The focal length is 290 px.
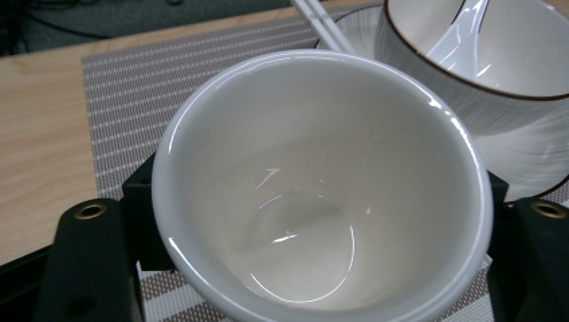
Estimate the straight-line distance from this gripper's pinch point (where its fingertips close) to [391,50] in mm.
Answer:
91

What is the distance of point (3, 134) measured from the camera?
0.190 meters

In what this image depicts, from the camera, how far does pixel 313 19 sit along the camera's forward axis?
0.207 meters

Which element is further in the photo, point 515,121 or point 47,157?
point 47,157

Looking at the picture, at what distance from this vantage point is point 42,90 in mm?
211

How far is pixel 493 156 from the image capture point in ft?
0.654

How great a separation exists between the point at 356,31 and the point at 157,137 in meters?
0.166

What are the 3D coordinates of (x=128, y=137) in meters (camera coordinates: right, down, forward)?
(-0.106, -0.016, 0.196)

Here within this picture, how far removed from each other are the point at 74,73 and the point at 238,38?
13.2cm

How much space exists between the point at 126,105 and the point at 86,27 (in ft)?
4.528

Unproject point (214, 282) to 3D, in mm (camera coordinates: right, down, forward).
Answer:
(-14, 23, 56)

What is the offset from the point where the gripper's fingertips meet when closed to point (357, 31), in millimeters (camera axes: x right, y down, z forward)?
(51, -95, 115)

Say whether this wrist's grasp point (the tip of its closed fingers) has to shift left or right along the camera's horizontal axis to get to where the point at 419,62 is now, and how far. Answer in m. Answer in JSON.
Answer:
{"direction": "right", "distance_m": 0.063}

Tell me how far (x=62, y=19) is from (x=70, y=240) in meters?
1.645

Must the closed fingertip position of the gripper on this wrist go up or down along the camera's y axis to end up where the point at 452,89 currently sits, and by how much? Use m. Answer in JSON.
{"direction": "up", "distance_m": 0.031}

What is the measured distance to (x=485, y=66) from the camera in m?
0.189

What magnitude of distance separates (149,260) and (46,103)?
7.70 inches

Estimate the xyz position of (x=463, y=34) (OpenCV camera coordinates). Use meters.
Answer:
(0.118, -0.084, 0.191)

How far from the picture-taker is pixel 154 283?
15.1cm

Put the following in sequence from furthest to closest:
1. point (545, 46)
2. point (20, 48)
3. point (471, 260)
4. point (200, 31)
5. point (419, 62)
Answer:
point (20, 48), point (200, 31), point (545, 46), point (419, 62), point (471, 260)

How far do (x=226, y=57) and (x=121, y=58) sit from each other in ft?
0.273

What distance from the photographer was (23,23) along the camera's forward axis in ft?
4.128

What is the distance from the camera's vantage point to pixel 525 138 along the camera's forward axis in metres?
0.201

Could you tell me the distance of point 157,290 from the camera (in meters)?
0.150

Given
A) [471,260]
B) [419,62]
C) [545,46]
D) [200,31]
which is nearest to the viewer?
[471,260]

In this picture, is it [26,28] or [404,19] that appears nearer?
[404,19]

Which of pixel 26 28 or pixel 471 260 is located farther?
pixel 26 28
